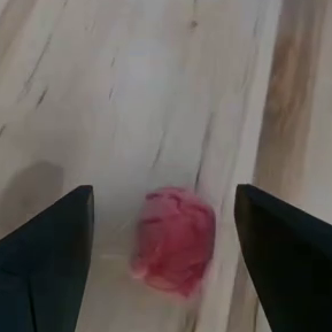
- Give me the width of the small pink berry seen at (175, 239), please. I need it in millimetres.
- 20 millimetres.
